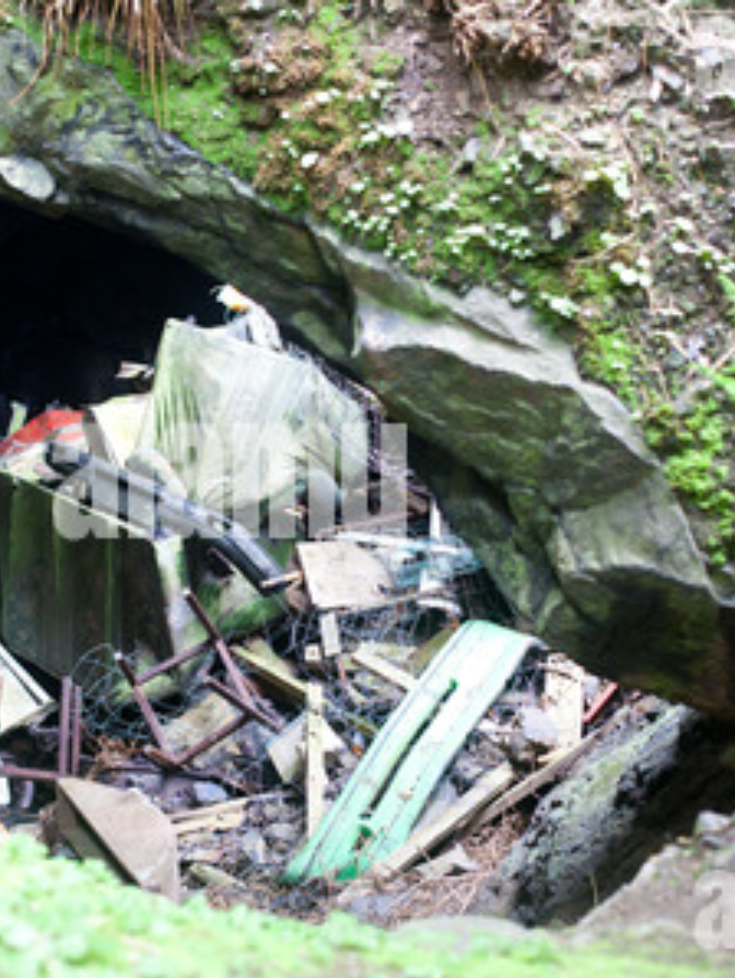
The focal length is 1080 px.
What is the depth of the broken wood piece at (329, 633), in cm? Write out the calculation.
Opposite edges: (326, 612), (333, 659)
Actual span ≈ 37.7 cm
Span in pixels = √((333 − 326)² + (659 − 612)²) = 48 px
Distance from the camera = focal length × actual span / span in pixels = 1080 × 37.7 / 48 = 848.2 cm
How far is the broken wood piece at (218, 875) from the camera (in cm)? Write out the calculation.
Opposite edges: (186, 869), (245, 885)
Actual span ≈ 36.7 cm
Span in pixels = √((245 − 186)² + (885 − 869)²) = 61 px
Distance from the camera = focal length × actual span / span in pixels = 1080 × 36.7 / 61 = 649.8 cm
